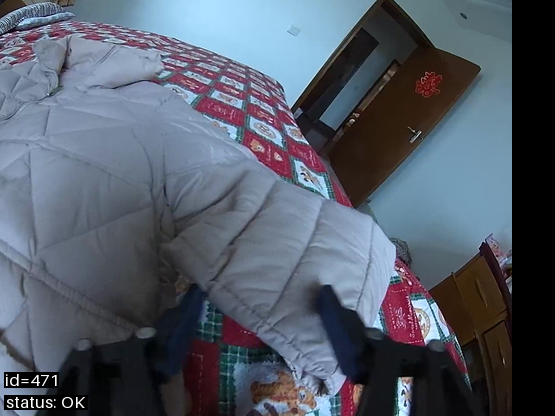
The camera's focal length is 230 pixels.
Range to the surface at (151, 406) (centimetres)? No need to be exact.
4 centimeters
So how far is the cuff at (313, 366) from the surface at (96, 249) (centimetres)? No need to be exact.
13 centimeters
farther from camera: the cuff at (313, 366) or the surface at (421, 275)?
the surface at (421, 275)
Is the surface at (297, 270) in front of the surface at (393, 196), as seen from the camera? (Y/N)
Y
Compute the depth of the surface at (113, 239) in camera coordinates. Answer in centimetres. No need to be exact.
10 centimeters
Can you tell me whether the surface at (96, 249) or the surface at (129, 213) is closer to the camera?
the surface at (96, 249)
